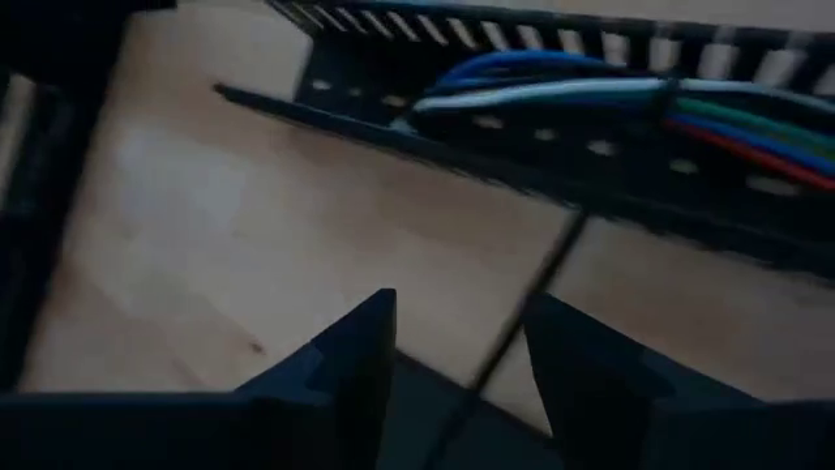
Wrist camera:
Operator: Is the thin straight black strip @ (566, 242) sitting left or right of the fingertips? Return JSON.
Robot: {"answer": "right"}
Operator: What advance is still needed to bring the fingertips level with the thin straight black strip @ (566, 242)? (in centimetres) Return JSON.
Robot: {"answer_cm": 5.2}
